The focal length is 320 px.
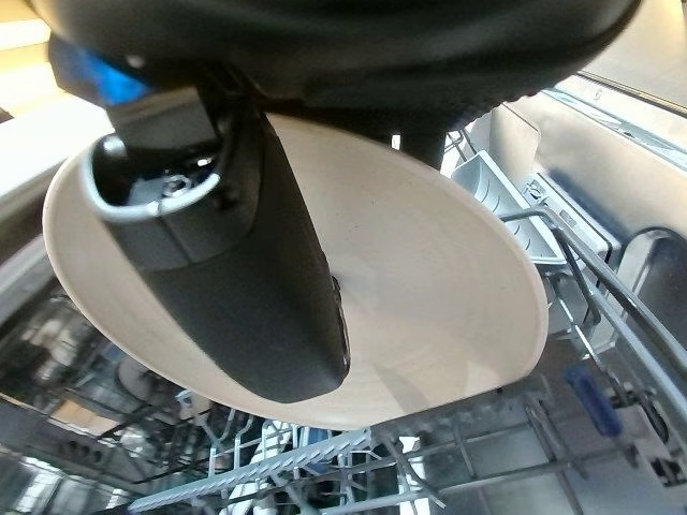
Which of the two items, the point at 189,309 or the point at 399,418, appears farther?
the point at 399,418

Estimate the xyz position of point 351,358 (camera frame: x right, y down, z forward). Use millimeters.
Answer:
(5, 52, 188)

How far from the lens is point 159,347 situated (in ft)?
0.56

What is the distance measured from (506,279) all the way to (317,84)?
95 mm

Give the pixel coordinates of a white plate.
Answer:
(441, 269)

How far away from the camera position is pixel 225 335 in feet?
0.21

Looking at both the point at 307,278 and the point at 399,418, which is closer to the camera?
the point at 307,278

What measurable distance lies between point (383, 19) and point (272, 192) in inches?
1.17

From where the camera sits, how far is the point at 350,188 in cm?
9.7

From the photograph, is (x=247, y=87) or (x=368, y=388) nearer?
(x=247, y=87)

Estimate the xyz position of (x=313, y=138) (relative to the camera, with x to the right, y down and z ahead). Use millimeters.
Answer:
(-7, -31, 77)

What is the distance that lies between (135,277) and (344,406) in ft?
0.46

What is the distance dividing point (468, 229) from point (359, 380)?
0.417 ft

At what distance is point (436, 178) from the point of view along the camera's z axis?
0.09 meters

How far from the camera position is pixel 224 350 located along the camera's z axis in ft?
0.22

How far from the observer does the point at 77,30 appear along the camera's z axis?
4.2cm

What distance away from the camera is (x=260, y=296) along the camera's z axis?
0.06 meters

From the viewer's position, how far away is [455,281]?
12.8 cm
